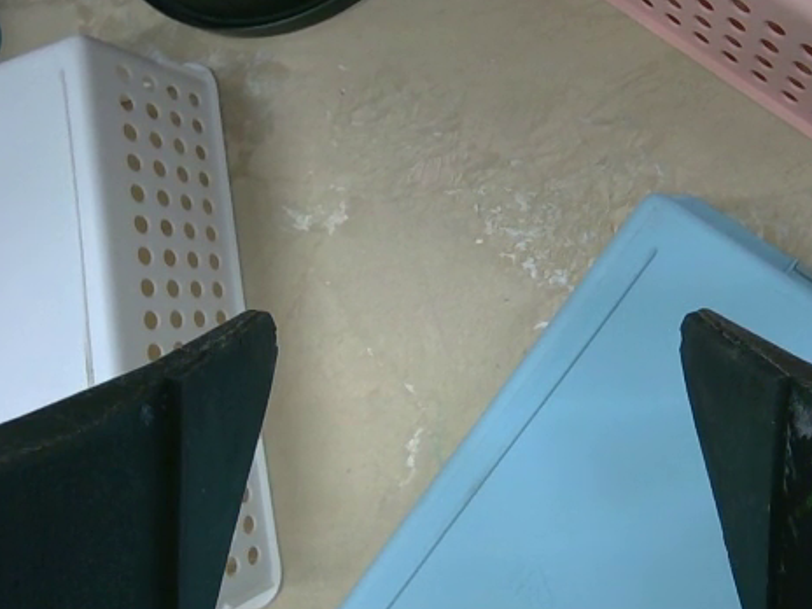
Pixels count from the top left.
Q: State the lateral offset of the white basket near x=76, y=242 with respect to the gripper tips. (in mm)
A: left 176 mm
Q: Along the approach axis, how far is the white basket ahead of the jaws? (in mm)
A: 108 mm
